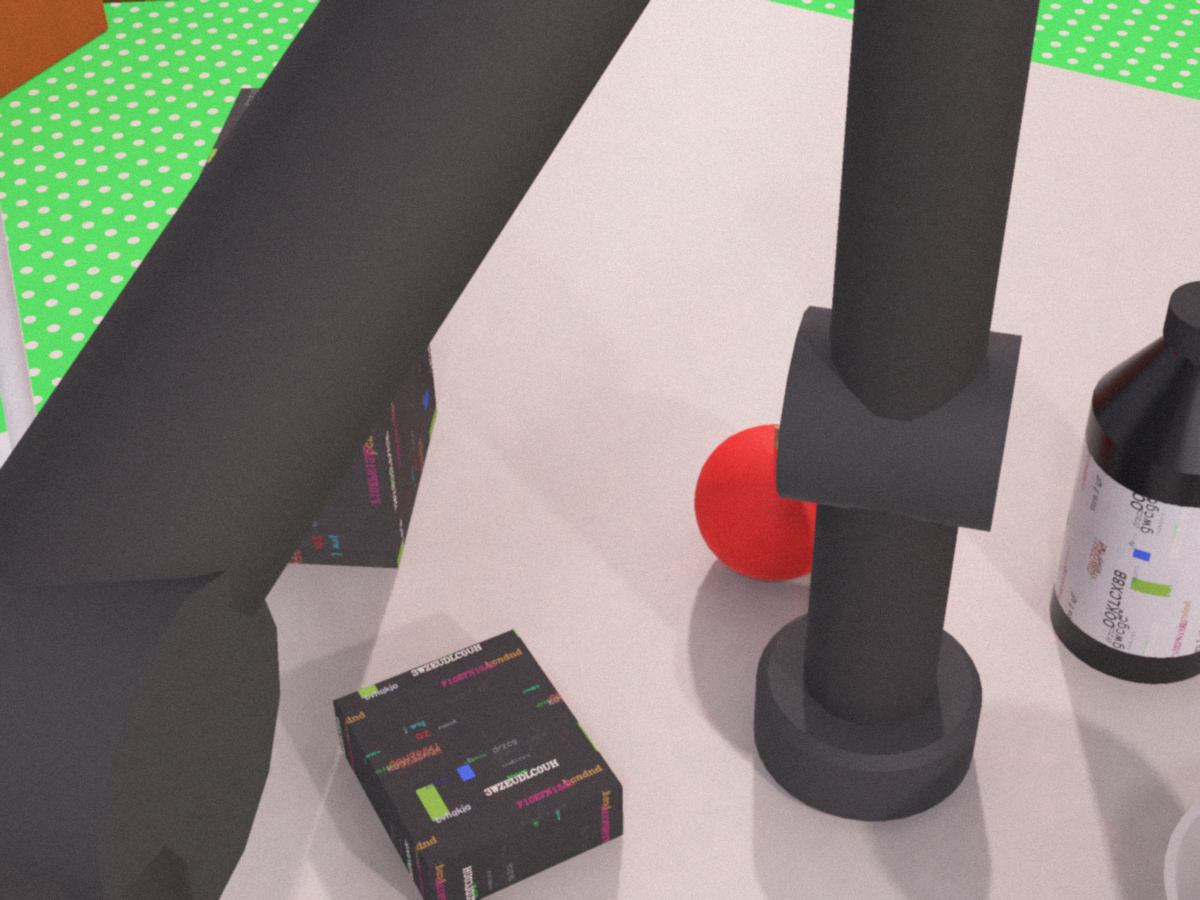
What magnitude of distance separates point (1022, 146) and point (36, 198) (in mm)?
1775

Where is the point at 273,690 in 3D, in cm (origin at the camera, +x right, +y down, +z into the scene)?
(-5.5, 4.1, 30.2)

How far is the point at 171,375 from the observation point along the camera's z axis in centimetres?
27.1

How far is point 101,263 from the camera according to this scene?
7.564 feet

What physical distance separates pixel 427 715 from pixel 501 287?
0.983ft

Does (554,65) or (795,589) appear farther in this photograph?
(795,589)

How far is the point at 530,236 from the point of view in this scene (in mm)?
909

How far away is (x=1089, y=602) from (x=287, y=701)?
0.302 meters

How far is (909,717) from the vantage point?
617 mm

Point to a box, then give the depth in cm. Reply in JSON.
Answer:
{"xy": [478, 770], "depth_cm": 61.3}

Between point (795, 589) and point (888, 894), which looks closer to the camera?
point (888, 894)

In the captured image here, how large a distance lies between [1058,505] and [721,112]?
1.146 feet

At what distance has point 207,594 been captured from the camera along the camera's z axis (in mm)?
270

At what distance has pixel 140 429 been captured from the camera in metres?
0.270

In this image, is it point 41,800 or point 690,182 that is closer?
point 41,800

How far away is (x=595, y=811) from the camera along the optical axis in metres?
0.609

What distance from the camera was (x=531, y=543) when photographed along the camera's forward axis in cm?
73.9

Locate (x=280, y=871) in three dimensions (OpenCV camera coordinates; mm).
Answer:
(-110, 145, 617)
